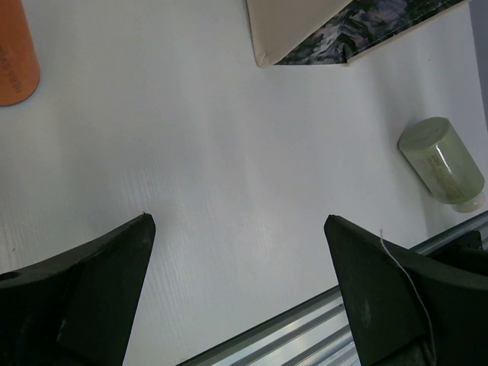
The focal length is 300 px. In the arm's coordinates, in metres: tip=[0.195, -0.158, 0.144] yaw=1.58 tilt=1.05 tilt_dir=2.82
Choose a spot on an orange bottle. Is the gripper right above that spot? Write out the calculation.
Orange bottle: pixel (15, 53)
Going straight down, the gripper lands at: (166, 218)
Error right in the image ≈ -0.106 m
Error up in the image ≈ 0.091 m
Image right, in the arm's axes = (cos(yaw), sin(yaw)) = (cos(1.58), sin(1.58)) = (-0.009, 1.000)
Image up, in the arm's axes = (-sin(yaw), cos(yaw)) = (-1.000, -0.009)
Move = error right × image right + error up × image up = -0.106 × (-0.009, 1.000) + 0.091 × (-1.000, -0.009) = (-0.090, -0.107) m
New position = tip + move = (0.195, -0.158) + (-0.090, -0.107) = (0.105, -0.265) m
Length of the move = √((-0.090)² + (-0.107)²) = 0.140 m
Lined up (within 0.02 m)? 0.140 ≥ 0.02, so no
